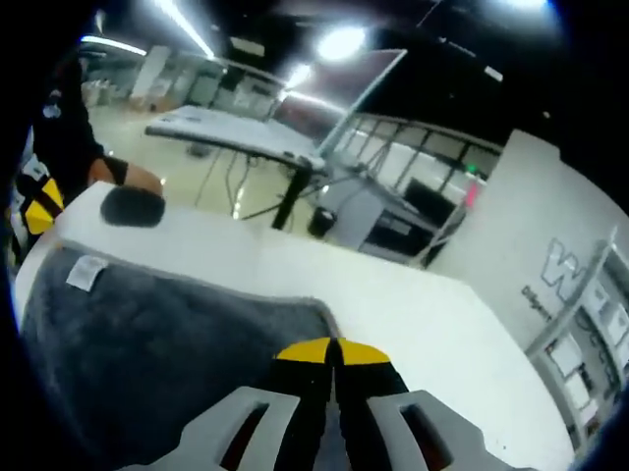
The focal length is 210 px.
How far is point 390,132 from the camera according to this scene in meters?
4.090

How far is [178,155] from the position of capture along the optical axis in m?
2.181

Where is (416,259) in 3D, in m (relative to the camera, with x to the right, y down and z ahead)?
(1.087, 0.187, 2.410)

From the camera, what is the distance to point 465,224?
2075mm

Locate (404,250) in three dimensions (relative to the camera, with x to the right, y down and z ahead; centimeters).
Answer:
(88.0, 7.3, 229.5)

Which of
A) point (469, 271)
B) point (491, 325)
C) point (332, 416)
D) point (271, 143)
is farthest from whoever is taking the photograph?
point (469, 271)

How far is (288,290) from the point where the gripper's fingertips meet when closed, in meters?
0.121

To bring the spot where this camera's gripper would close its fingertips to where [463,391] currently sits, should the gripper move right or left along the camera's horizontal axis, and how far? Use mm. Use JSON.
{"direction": "right", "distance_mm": 189}

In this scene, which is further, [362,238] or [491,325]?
[362,238]

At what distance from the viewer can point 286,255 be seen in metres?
0.293

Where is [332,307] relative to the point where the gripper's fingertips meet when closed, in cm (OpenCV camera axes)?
(-0.6, 2.2, 12.0)

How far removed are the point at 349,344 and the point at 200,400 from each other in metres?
0.107

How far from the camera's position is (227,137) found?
21.0 centimetres

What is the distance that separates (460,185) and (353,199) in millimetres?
2014

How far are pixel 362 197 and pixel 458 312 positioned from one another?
1.749 m

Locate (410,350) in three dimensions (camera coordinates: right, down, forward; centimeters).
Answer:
(11.1, 14.4, 24.0)

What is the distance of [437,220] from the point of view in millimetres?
2349

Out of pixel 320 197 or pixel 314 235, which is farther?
pixel 320 197

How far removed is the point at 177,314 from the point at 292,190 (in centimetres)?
42.1

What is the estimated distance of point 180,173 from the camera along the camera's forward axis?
1887 millimetres

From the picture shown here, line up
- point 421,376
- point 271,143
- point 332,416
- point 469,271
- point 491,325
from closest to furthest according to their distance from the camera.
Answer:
point 332,416 → point 421,376 → point 271,143 → point 491,325 → point 469,271

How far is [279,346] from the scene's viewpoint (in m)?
0.157

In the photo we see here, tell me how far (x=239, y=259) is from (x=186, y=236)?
75mm

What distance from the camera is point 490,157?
7.572ft

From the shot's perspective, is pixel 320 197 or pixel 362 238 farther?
pixel 320 197

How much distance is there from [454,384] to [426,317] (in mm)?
147

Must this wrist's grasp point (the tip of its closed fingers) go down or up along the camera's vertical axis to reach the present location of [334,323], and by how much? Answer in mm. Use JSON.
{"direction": "down", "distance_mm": 27}
